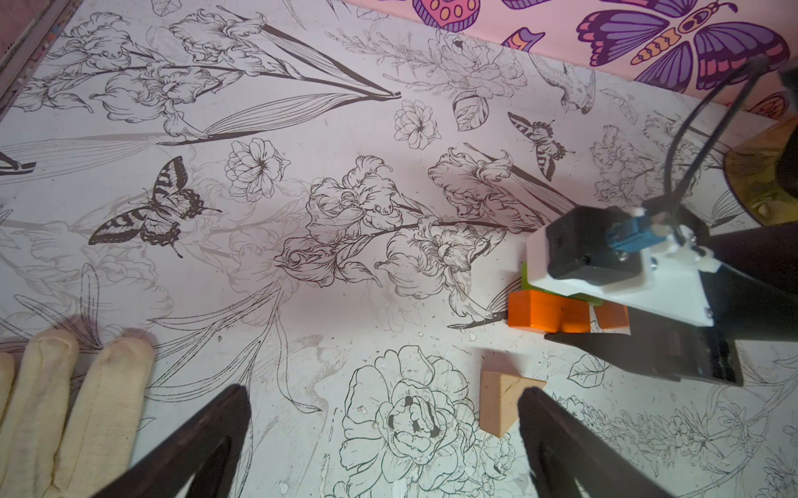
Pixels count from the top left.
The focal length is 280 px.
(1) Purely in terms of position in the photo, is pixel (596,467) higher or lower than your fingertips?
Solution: lower
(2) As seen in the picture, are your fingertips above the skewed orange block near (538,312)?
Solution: no
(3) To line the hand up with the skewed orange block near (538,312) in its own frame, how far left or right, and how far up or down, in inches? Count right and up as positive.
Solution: (5.0, -2.6)
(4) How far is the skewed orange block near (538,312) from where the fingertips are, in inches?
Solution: 7.4
